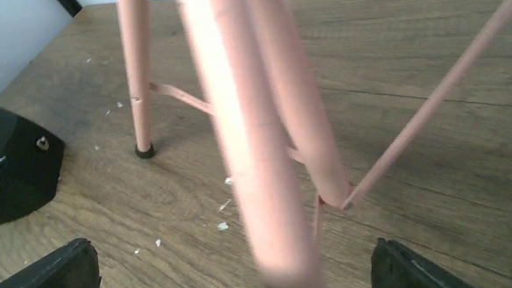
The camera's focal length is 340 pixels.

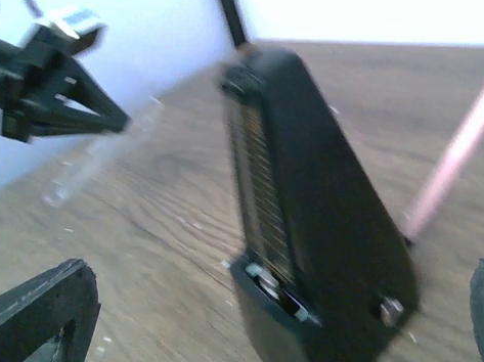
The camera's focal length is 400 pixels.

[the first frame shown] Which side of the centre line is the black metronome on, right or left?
left
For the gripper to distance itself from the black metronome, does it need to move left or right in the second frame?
left
